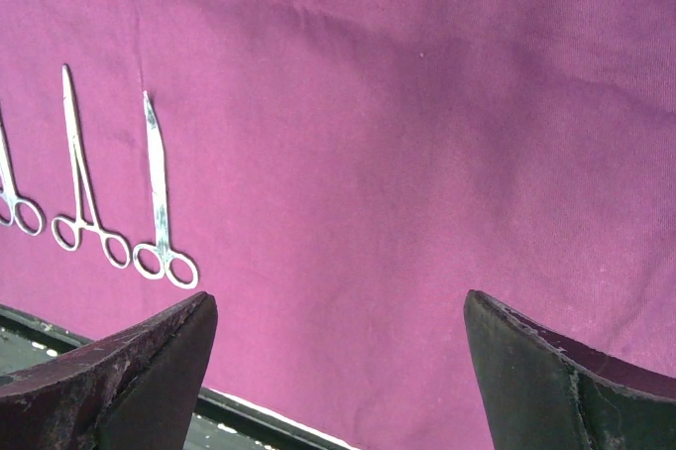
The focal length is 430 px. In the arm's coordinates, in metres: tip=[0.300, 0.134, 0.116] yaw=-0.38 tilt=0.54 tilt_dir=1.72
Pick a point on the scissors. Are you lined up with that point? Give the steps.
Scissors: at (8, 192)
Spot straight below the gripper: (395, 208)
Offset right in the picture: about -0.297 m
Offset up in the picture: about -0.019 m, after correcting for the viewing angle (in raw pixels, the point is above the landing spot)
Picture right, in the arm's axes = (cos(yaw), sin(yaw)) = (cos(-0.38), sin(-0.38)) = (0.929, -0.371)
Picture up, in the arm's axes = (-sin(yaw), cos(yaw)) = (0.371, 0.929)
Move = offset right * picture right + offset up * picture up = -0.297 * (0.929, -0.371) + (-0.019) * (0.371, 0.929) = (-0.283, 0.093) m
Target = tip + move = (0.300, 0.134) + (-0.283, 0.093) = (0.017, 0.227) m
Distance to move = sqrt((-0.283)^2 + 0.093^2) = 0.298 m
Lined up (within 0.02 m)? 0.298 >= 0.02, so no
